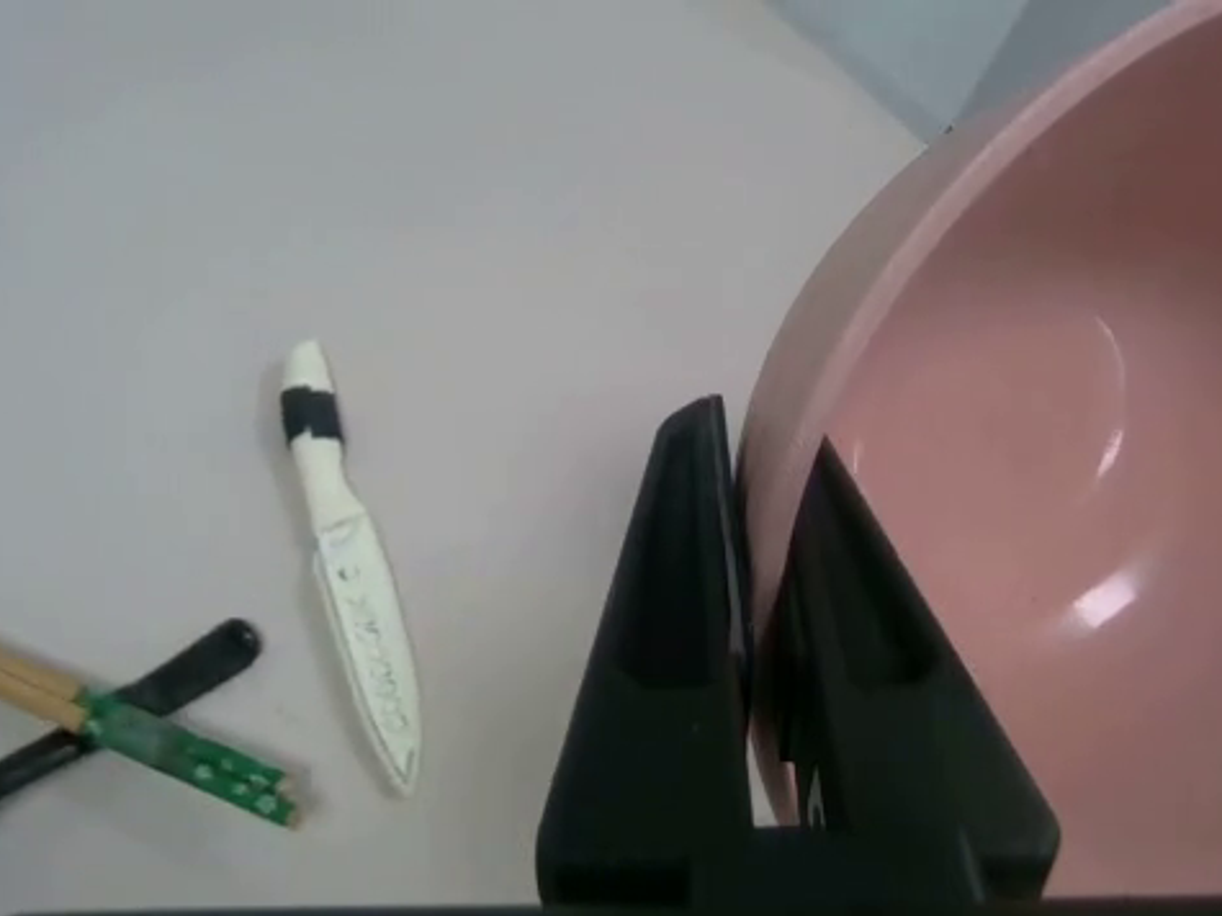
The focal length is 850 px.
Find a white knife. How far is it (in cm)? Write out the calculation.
Location: (353, 567)
Opposite edges: (317, 579), (386, 558)
Apparent span = sqrt((386 - 317)^2 + (579 - 558)^2) = 72 px
Real span ≈ 2.7 cm
Distance = focal length * real span / apparent span = 850 * 2.7 / 72 = 31.9 cm
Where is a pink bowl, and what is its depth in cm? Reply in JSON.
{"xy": [1135, 356], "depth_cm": 14.8}
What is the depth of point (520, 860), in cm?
29.0
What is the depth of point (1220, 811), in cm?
14.1
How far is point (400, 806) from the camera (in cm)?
28.6
